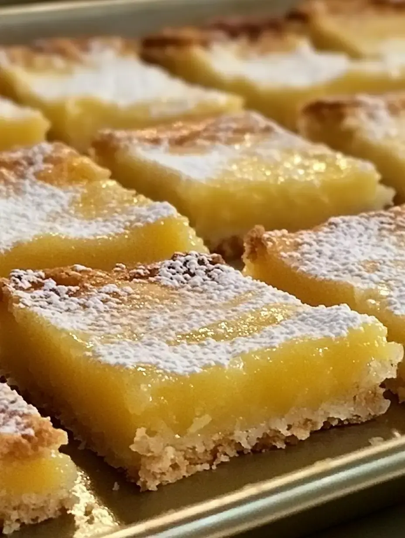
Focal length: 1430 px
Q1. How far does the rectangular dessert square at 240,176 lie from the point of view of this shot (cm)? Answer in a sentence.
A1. The photo places the rectangular dessert square at 240,176 at a depth of 32.4 cm.

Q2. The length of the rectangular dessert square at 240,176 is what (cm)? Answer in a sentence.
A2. Along its longest axis, the rectangular dessert square at 240,176 measures 7.0 cm.

